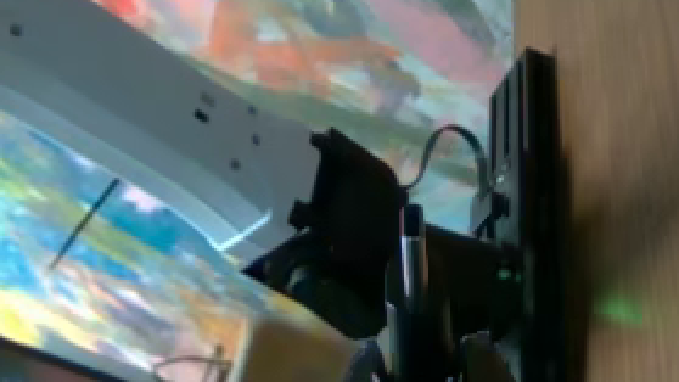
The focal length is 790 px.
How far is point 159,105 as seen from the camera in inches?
14.33

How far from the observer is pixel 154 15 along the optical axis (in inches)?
43.33

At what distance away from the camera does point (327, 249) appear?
40.5 centimetres

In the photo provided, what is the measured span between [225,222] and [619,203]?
20.4 centimetres

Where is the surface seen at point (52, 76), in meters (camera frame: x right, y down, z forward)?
(-0.120, -0.049, 0.340)

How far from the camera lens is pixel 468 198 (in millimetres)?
1289

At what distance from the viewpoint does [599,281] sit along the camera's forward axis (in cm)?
40.7

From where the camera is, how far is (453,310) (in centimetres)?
42.4

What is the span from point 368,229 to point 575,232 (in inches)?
4.98

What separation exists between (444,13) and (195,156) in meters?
0.711

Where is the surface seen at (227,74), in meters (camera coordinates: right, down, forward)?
(-0.161, -0.173, 1.163)

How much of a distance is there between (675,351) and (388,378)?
0.920ft

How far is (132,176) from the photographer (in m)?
0.373

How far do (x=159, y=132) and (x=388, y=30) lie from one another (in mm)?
732

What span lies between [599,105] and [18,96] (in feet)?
1.046

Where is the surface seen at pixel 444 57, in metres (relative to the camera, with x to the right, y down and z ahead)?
(0.146, -0.185, 1.070)

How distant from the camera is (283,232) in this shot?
1.287 ft

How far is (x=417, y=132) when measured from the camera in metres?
1.192
